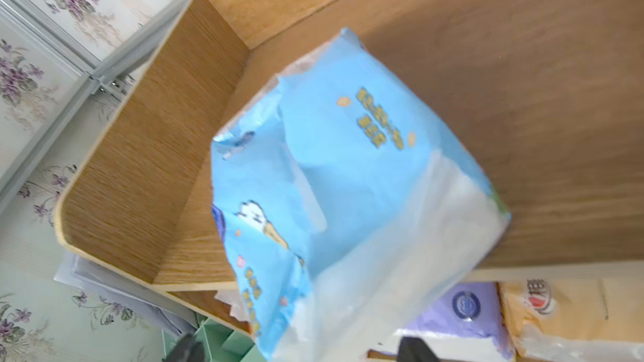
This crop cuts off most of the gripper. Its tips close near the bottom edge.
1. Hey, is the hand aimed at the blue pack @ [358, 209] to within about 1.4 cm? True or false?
false
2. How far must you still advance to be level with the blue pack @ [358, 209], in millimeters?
36
